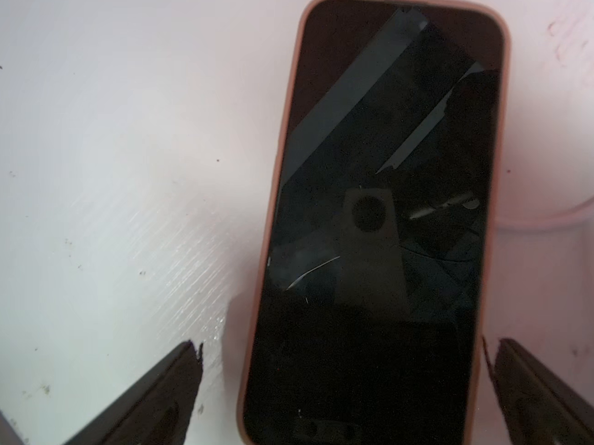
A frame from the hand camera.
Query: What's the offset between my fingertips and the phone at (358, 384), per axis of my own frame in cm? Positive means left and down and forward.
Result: [-0.5, +0.8, -0.2]
